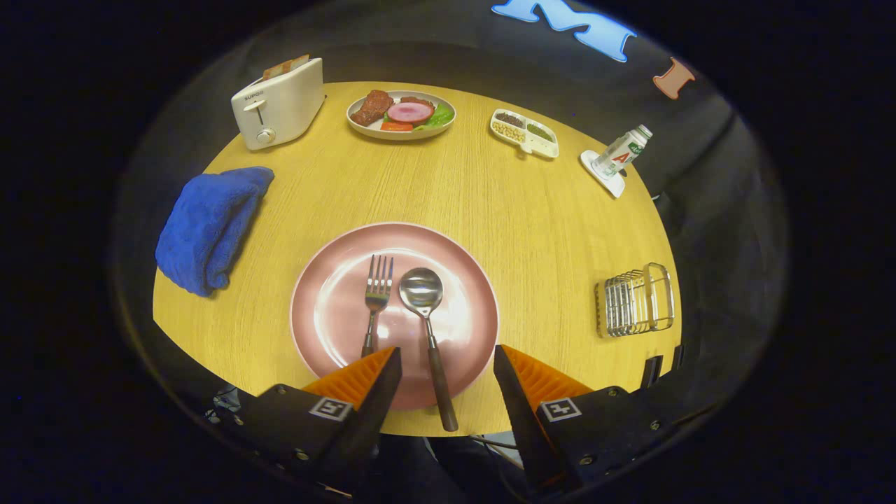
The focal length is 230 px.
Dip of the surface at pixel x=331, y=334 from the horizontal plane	7 degrees
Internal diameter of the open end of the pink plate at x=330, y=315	19 cm
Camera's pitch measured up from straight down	25 degrees
